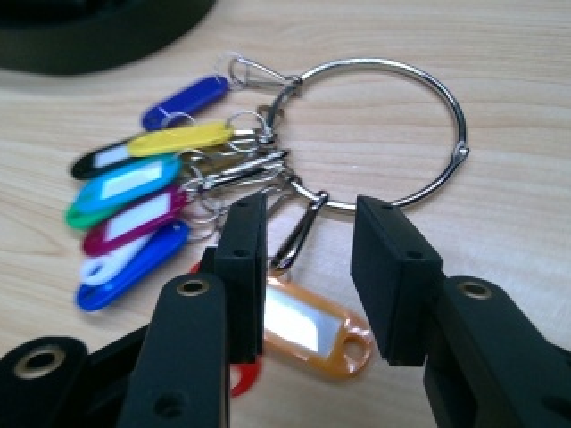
So which is further, pixel (479, 22) or pixel (306, 280)?
That's pixel (479, 22).
At what distance from the camera does pixel (422, 163) appear? Roughly is fine.
It's roughly 16 cm from the lens.
how far away is pixel (179, 291) from the camera in this shot
Roughly is fine.
7 cm from the camera.
Estimate the distance that separates pixel (129, 20) and pixel (422, 163). Roughly is fine.
Roughly 16 cm in a straight line.
